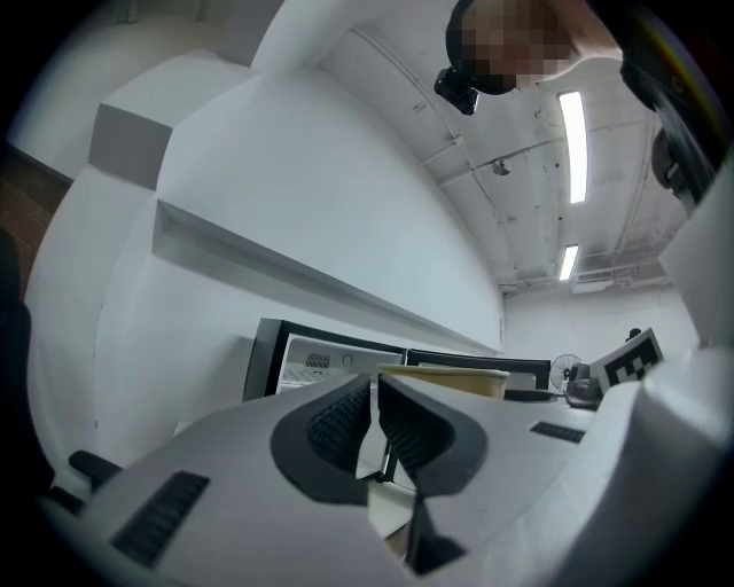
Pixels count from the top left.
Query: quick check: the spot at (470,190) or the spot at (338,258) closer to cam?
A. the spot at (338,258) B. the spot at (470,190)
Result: A. the spot at (338,258)
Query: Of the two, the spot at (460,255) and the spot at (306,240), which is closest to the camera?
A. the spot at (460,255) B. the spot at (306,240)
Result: B. the spot at (306,240)
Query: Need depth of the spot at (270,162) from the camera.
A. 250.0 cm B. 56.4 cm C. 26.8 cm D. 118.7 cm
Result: B. 56.4 cm
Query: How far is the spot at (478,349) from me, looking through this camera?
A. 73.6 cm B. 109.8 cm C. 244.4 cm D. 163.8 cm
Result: C. 244.4 cm
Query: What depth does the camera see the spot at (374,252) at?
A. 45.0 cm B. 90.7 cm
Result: B. 90.7 cm
